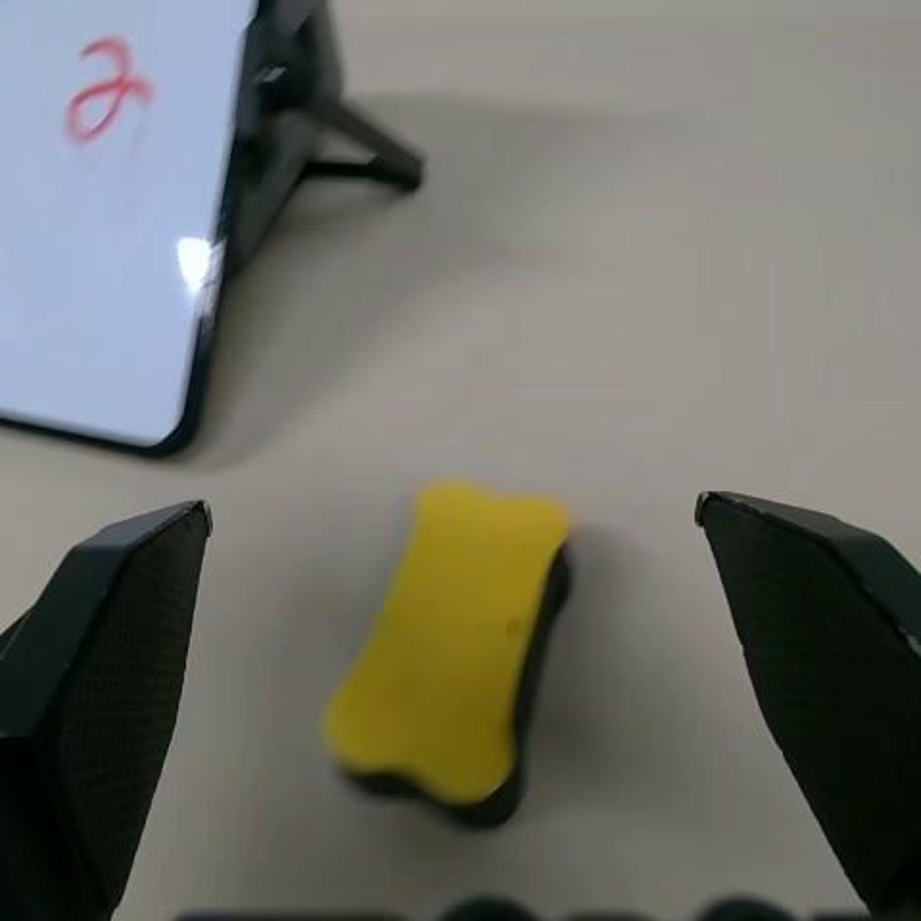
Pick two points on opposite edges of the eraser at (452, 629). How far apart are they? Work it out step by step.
Physical size ≈ 6.3 cm
Endpoints: (413, 796), (485, 492)
Size in the image = √((485 - 413)² + (796 - 492)²) = 312 px
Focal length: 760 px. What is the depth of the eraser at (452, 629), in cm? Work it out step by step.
Distance = focal length · physical size / size in the image = 760 · 6.3 / 312 = 15.3 cm
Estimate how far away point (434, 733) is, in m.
0.140
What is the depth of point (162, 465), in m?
0.215
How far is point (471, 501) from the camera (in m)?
0.165
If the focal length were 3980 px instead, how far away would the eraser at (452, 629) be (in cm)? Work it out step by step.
Distance = focal length · physical size / size in the image = 3980 · 6.3 / 312 = 80.4 cm
